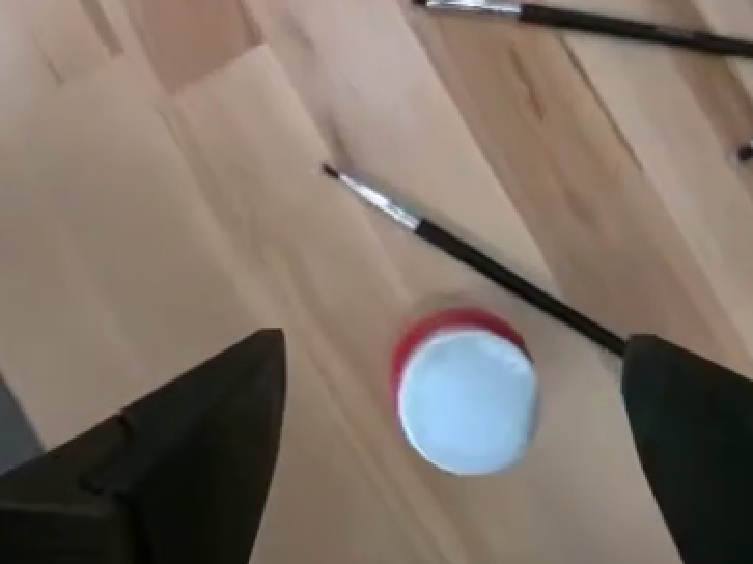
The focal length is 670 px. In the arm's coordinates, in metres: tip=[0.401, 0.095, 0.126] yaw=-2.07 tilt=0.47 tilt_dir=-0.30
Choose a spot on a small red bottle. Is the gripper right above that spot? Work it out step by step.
Small red bottle: at (463, 390)
Going straight down, the gripper lands at: (461, 370)
Gap right in the image ≈ 0.001 m
Gap up in the image ≈ -0.004 m
Image right, in the arm's axes = (cos(yaw), sin(yaw)) = (cos(-2.07), sin(-2.07)) = (-0.479, -0.878)
Image up, in the arm's axes = (-sin(yaw), cos(yaw)) = (0.878, -0.479)
Move = gap right × image right + gap up × image up = 0.001 × (-0.479, -0.878) + (-0.004) × (0.878, -0.479) = (-0.004, 0.001) m
New position = tip + move = (0.401, 0.095) + (-0.004, 0.001) = (0.397, 0.096) m
Distance to move = √((-0.004)² + 0.001²) = 0.004 m
Lined up (within 0.02 m)? 0.004 < 0.02, so yes
